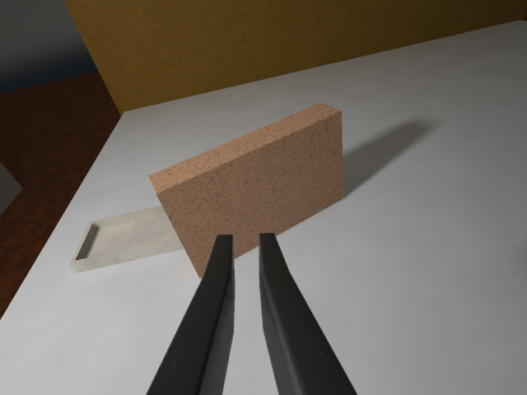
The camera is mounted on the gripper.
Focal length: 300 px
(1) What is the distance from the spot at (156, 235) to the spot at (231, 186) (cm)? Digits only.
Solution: 15
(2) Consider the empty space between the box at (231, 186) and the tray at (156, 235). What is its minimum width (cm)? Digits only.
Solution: 2
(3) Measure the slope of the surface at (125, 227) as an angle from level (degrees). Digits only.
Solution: 0
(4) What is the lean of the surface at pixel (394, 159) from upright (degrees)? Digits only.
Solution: 90
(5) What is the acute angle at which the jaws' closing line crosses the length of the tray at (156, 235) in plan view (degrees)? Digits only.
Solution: 4
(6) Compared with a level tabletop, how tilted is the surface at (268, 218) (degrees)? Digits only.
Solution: 90
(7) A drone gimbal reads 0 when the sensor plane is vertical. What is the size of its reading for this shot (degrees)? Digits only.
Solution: 38
